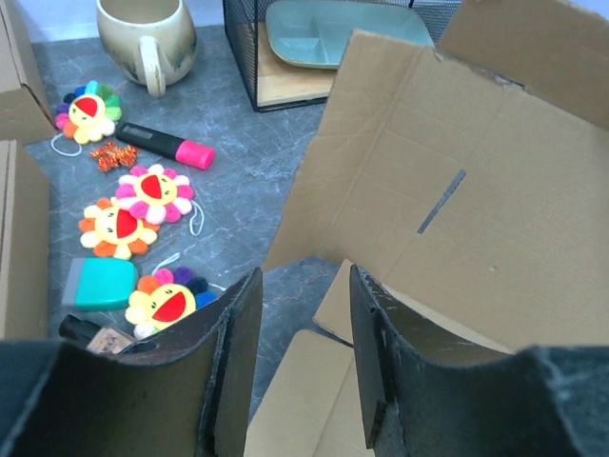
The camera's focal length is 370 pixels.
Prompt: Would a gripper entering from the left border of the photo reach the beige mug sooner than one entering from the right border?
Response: yes

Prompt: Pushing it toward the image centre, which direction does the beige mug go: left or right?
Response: right

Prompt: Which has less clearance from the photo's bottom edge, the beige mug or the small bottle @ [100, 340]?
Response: the small bottle

